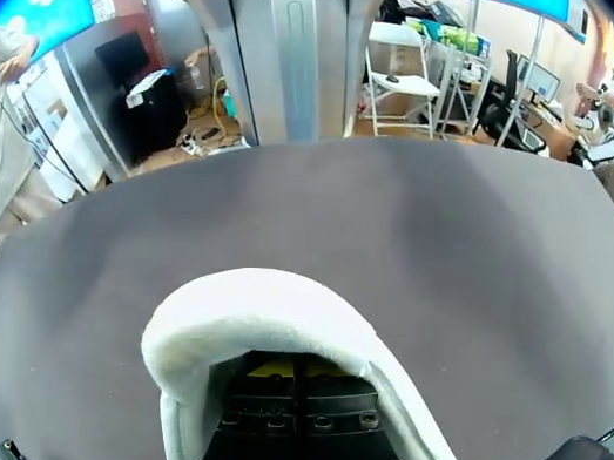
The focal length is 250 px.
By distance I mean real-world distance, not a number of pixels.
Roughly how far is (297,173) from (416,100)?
71.67 inches

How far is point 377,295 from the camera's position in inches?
6.27

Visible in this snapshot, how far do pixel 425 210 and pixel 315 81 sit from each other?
1.286ft

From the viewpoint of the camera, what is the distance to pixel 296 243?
18.7 cm

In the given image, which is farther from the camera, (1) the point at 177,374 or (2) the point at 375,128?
(2) the point at 375,128

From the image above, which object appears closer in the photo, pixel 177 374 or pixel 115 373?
pixel 177 374

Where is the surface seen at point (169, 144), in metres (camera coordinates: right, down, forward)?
(-1.061, -0.692, 1.655)

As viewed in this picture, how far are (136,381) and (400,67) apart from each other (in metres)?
1.991

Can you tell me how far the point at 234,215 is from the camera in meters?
0.206

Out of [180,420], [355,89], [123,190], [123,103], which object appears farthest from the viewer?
[123,103]

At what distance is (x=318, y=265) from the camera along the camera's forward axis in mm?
174

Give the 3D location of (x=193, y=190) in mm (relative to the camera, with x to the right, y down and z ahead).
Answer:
(-113, -41, 229)

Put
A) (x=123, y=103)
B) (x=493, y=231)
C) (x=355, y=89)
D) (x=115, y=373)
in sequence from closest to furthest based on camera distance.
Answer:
(x=115, y=373), (x=493, y=231), (x=355, y=89), (x=123, y=103)

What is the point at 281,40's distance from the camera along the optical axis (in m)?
0.372

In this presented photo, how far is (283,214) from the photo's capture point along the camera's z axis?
0.204 m

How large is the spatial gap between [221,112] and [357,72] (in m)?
1.748

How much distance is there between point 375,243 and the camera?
18.4 cm

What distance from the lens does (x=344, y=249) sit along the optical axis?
182 millimetres

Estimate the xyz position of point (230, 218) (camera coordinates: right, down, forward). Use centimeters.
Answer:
(-6.4, -1.0, 20.4)

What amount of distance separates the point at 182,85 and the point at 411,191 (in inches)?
92.10

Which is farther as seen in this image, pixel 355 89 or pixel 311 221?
pixel 355 89

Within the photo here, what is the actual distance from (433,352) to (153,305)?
20.5cm

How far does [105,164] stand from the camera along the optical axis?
1.280 m
